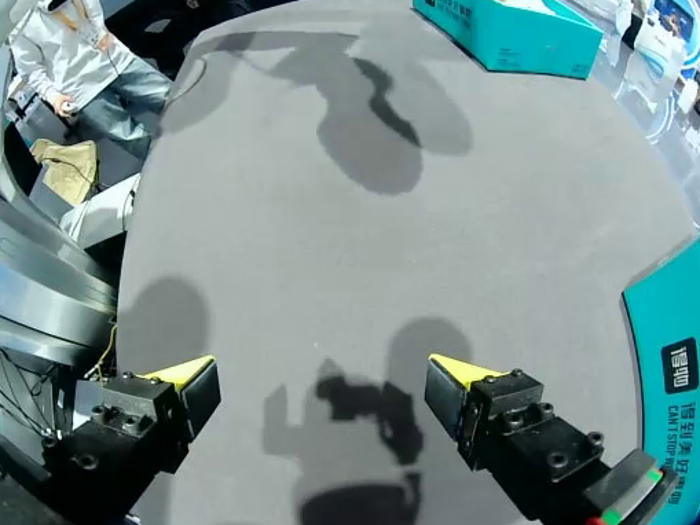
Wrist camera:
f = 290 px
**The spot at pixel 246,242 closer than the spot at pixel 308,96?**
yes

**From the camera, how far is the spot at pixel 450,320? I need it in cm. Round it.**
approx. 25cm

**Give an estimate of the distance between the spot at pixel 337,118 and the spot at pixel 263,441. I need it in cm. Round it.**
approx. 39cm

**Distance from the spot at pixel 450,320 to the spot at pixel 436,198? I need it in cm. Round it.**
approx. 13cm

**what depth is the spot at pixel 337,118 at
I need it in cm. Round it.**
approx. 36cm

